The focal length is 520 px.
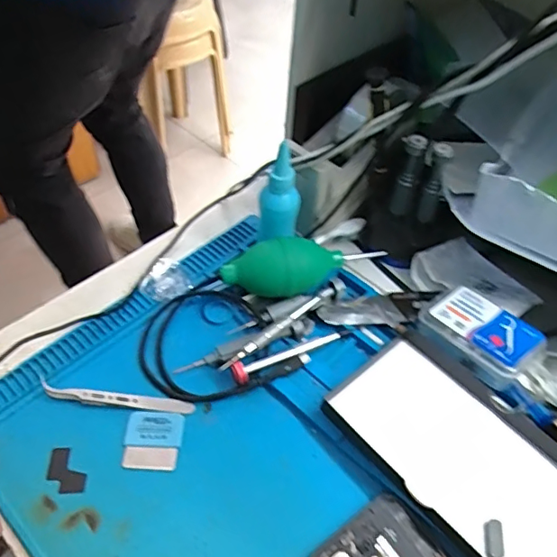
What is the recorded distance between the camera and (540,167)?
0.433 meters

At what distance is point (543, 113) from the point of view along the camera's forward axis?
1.450 ft

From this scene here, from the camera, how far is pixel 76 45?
2.523ft

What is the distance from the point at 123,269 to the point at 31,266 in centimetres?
108.7

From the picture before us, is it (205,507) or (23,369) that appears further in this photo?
(23,369)

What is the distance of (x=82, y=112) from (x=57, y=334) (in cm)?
65.3

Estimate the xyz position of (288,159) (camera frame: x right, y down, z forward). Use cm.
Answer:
(0.9, -9.9, 43.3)

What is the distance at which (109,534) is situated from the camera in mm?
331

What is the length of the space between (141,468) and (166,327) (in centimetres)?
11.9

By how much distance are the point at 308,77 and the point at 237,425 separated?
0.335 meters

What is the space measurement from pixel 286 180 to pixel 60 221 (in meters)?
0.778

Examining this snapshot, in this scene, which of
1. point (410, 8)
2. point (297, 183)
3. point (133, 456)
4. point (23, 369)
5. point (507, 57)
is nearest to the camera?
point (507, 57)

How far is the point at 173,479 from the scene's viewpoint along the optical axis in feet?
1.162

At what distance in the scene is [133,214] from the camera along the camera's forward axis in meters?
1.330

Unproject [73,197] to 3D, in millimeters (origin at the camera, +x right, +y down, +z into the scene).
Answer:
(-400, -157, 1011)

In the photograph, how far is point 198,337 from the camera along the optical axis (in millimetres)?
425

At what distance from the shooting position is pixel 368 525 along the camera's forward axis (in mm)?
334

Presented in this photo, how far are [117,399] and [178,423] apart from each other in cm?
4.8

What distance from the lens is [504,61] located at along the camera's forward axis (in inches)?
12.88

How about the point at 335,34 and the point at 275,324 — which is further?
the point at 335,34

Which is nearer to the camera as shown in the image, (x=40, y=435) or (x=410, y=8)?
(x=40, y=435)

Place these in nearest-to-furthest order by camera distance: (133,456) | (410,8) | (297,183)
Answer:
(133,456) → (297,183) → (410,8)

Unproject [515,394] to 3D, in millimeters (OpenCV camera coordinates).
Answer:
(177, 86, 386)
